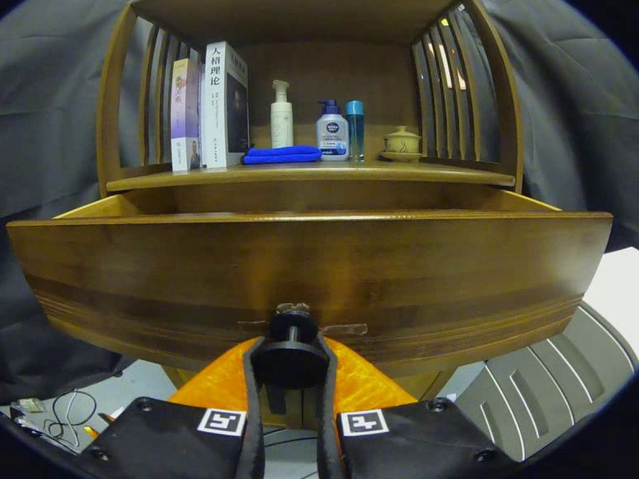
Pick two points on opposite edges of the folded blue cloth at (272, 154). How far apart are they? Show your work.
Actual span ≈ 13.2 cm
Edges: (242, 156), (321, 153)
Span in pixels = √((321 − 242)² + (156 − 153)²) = 79 px
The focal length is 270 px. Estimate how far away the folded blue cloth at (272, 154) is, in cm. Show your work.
Depth = focal length × actual span / span in pixels = 270 × 13.2 / 79 = 45.1 cm
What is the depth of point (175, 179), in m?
0.279
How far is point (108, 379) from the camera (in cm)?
71.2
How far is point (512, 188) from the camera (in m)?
0.245
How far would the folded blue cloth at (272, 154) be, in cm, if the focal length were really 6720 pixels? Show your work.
Depth = focal length × actual span / span in pixels = 6720 × 13.2 / 79 = 1122.8 cm
